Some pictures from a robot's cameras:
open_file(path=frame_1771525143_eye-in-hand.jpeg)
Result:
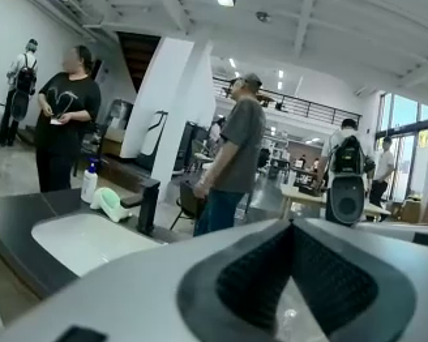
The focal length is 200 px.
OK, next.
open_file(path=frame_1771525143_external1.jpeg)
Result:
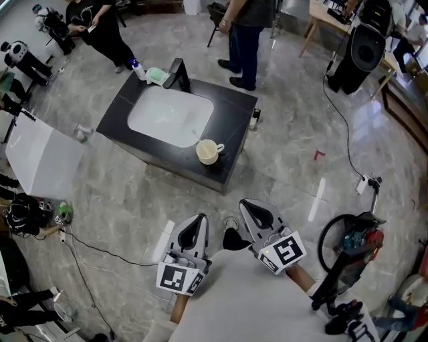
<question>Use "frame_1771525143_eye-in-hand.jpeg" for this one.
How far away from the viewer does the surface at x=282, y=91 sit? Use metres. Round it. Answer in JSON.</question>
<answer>{"answer_m": 3.9}</answer>
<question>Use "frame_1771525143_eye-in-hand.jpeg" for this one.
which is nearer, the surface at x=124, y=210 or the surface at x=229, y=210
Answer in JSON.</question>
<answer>{"answer": "surface at x=124, y=210"}</answer>
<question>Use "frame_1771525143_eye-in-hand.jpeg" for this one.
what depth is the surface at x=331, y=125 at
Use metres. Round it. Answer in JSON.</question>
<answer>{"answer_m": 3.7}</answer>
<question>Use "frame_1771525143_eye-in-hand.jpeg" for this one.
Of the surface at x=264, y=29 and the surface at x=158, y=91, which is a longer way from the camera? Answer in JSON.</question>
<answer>{"answer": "surface at x=158, y=91"}</answer>
